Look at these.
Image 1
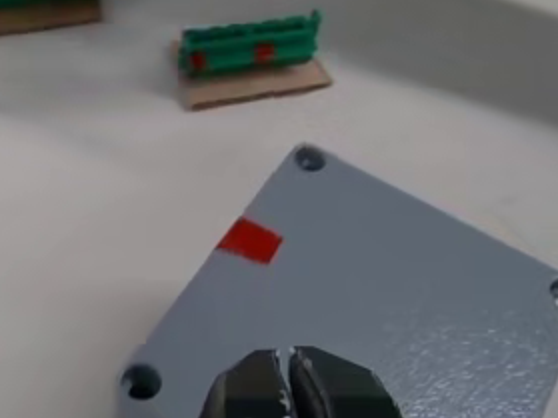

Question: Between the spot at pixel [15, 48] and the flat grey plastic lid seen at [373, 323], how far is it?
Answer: About 14.8 centimetres.

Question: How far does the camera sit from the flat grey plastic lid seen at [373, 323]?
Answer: About 13.9 centimetres.

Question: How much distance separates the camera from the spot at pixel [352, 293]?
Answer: About 14.2 centimetres.

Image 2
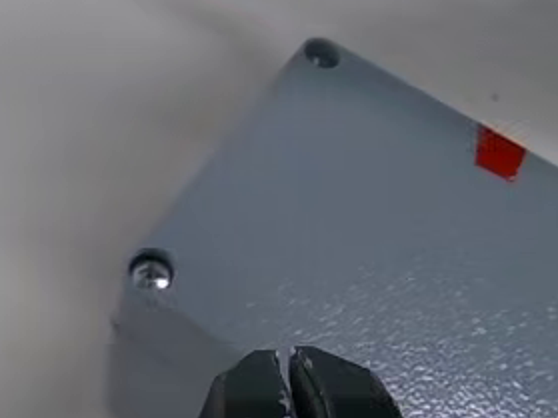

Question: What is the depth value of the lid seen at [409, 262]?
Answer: About 12.6 centimetres.

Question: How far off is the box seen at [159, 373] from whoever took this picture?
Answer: About 12.3 centimetres.

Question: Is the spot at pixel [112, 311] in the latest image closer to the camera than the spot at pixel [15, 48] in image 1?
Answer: Yep.

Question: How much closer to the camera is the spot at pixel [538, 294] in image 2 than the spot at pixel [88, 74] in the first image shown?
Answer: 10.2 centimetres.

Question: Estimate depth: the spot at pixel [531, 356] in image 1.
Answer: About 14.0 centimetres.

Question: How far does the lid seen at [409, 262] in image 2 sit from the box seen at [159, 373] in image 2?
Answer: About 4.3 centimetres.

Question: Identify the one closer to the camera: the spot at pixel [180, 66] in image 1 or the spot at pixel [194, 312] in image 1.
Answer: The spot at pixel [194, 312] in image 1.

